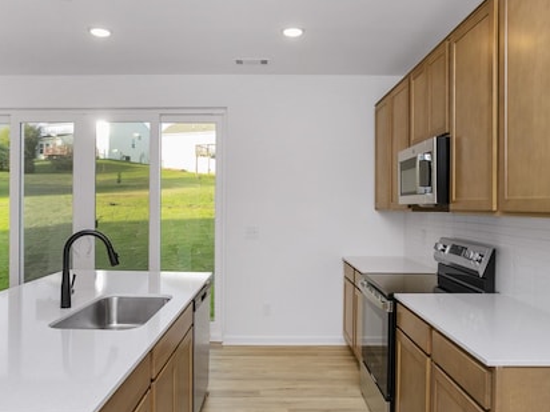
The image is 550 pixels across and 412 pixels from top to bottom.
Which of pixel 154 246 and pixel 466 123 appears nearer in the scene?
pixel 466 123

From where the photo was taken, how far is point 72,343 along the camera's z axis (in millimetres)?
1538

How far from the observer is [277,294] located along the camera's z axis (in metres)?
4.24

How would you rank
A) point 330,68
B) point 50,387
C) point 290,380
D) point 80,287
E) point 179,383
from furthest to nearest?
1. point 330,68
2. point 290,380
3. point 80,287
4. point 179,383
5. point 50,387

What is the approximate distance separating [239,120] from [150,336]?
2.91 m

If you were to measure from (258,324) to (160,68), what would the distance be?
2.56 metres

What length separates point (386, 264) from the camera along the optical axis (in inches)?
146

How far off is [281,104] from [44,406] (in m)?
3.54

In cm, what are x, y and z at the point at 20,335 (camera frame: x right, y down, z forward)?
(-94, 48, 162)

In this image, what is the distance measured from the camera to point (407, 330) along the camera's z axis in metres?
2.23

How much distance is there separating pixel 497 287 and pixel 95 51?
339 cm

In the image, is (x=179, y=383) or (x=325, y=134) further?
(x=325, y=134)

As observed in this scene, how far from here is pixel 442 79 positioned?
2.51 meters

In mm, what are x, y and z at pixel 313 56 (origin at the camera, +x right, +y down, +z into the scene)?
(316, -1244, 3676)

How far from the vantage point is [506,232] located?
8.19 feet

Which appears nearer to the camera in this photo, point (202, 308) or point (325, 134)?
point (202, 308)

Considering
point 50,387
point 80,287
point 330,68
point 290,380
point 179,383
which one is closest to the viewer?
point 50,387

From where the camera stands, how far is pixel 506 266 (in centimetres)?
247

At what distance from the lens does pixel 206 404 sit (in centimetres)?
293

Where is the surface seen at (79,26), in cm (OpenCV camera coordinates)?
(-135, -125, 306)

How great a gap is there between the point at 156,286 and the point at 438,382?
1622mm

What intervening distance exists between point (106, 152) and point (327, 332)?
9.08ft

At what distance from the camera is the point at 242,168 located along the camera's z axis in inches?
167
